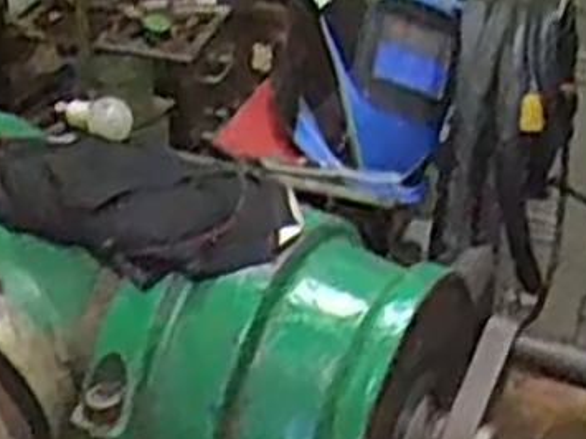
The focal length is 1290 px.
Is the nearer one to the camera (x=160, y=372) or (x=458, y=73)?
(x=160, y=372)

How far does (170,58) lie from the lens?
2.610m

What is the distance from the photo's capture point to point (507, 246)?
2.029m

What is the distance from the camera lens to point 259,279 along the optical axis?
2.164 feet

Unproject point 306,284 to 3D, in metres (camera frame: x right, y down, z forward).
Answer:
(0.007, 0.034, 0.672)

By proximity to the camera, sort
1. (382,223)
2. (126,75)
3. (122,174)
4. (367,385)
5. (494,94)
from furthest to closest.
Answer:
(126,75), (494,94), (382,223), (122,174), (367,385)

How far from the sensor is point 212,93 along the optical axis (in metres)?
2.932

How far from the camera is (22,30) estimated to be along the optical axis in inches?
109.50

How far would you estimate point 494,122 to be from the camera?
76.16 inches

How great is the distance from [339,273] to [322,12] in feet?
4.379

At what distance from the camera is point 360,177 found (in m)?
1.838

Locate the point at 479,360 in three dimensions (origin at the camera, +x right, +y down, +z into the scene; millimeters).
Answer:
(104, 79, 721)

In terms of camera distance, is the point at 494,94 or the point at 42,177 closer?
the point at 42,177

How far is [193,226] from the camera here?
0.670 metres

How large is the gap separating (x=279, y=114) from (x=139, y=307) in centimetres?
131.4

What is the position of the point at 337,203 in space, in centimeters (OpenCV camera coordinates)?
(5.4, -1.9, 157.6)

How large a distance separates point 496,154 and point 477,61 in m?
0.140

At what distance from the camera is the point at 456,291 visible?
73.1cm

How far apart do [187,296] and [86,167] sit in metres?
0.106

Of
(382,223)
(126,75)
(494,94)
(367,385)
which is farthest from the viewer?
(126,75)

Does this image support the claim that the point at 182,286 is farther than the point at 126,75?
No

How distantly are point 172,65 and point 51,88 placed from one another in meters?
0.248

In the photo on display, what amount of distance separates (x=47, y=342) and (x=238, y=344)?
0.343 ft
